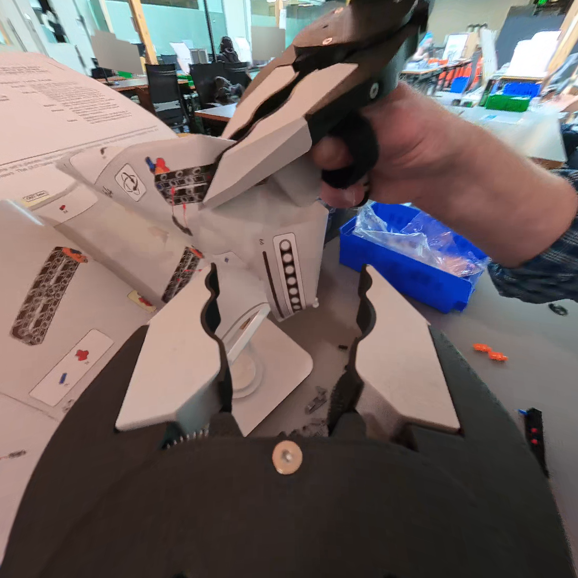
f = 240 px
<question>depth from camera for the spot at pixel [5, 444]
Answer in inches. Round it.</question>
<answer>6 inches</answer>
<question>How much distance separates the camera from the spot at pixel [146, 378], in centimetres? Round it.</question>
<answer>7 centimetres</answer>
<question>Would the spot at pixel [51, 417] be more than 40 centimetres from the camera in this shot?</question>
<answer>no</answer>
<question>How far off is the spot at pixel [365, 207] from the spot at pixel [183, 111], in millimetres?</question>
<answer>4090 millimetres</answer>
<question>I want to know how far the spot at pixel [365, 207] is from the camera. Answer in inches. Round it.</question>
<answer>19 inches</answer>
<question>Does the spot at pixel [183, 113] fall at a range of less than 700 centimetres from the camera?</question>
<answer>yes</answer>
